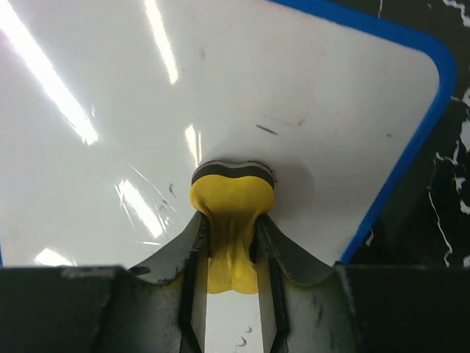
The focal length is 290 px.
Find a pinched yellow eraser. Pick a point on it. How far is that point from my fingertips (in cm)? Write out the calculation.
Where the fingertips would meet: at (234, 217), depth ≈ 14.9 cm
Pinched yellow eraser: at (232, 197), depth ≈ 12.2 cm
Ahead = object depth - fingertip depth = 12.2 - 14.9 = -2.7 cm
Right of the fingertips ≈ -0.1 cm
Down from the fingertips ≈ -1.2 cm
Total distance = √(ahead² + right² + down²) = √((-2.7)² + (-0.1)² + (-1.2)²) = 3.0 cm
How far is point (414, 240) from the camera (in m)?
0.146
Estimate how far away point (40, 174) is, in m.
0.157
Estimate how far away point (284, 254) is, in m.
0.089
